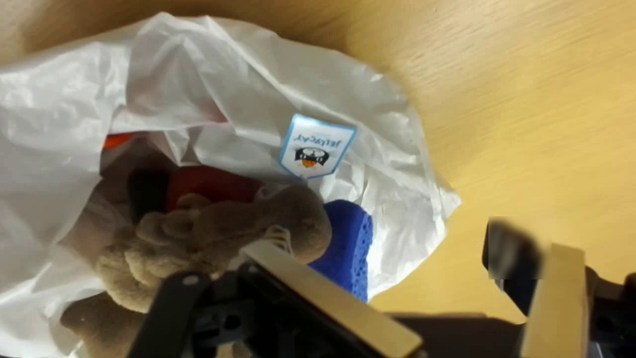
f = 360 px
Query: Estimate the true distance between the sponge at x=343, y=238 and the tag at x=318, y=147.
A. 5.4cm
B. 7.9cm
Result: A.
Query: Estimate the true distance between the toy at x=223, y=231 and point x=97, y=113.
A. 5.4cm
B. 2.6cm
C. 3.8cm
D. 7.8cm
Result: D.
Query: Estimate the true distance between the bag at x=49, y=124 and point x=374, y=151.
A. 14.9cm
B. 6.3cm
C. 9.7cm
D. 4.1cm
Result: A.
Query: Estimate the true distance between point x=111, y=113 and point x=610, y=142.
A. 38.6cm
B. 18.1cm
C. 8.5cm
Result: A.
Query: Estimate the true distance between point x=142, y=76 and point x=168, y=248.
A. 8.3cm
B. 4.7cm
C. 25.6cm
D. 14.5cm
Result: A.
Query: Tell me if the bag at x=49, y=124 is farther away than the sponge at x=343, y=238.
A. Yes
B. No
Result: B.
